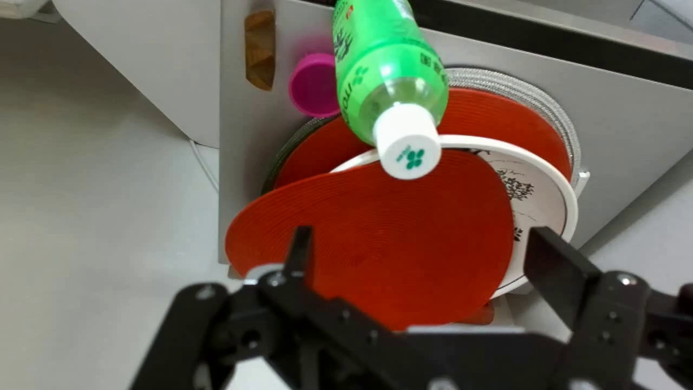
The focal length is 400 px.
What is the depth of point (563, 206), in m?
0.421
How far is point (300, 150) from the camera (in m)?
0.435
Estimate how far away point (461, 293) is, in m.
0.532
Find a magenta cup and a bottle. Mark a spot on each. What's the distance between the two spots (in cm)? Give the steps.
Magenta cup: pixel (313, 86), depth ≈ 35.9 cm
Bottle: pixel (387, 64), depth ≈ 21.1 cm
Offset across the image ≈ 6.0 cm
Depth offset = 35.9 - 21.1 = 14.8 cm
Total distance = √(offset across the image² + depth offset²) = √(6.0² + 14.8²) = 16.0 cm
